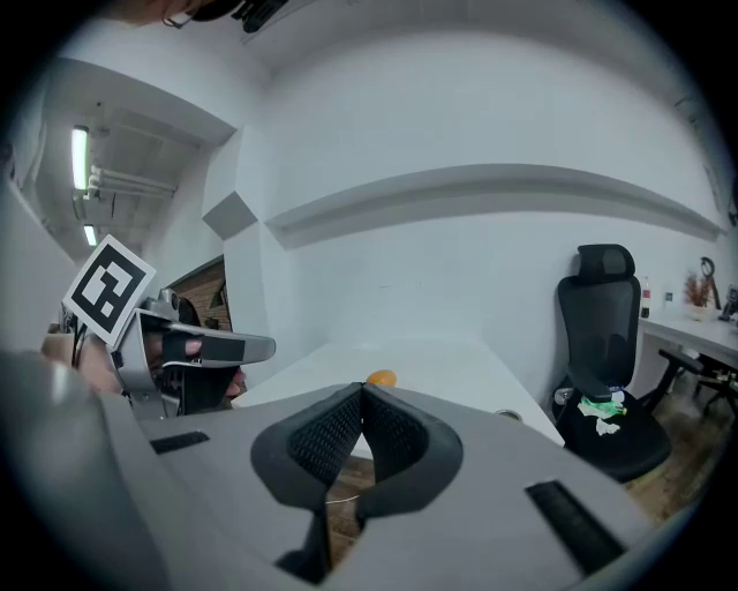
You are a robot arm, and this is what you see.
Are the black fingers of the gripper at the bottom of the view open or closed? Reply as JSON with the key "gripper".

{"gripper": "closed"}

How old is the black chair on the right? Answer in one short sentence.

I can't tell the chair's age from a photo.

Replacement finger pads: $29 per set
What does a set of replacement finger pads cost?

$29 per set

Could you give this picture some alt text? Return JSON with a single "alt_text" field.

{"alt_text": "Fisheye view from a gripper facing a white table in a white-walled room, with a black office chair to the right and a black-and-white square marker to the left."}

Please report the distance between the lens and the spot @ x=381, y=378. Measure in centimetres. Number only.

41.2

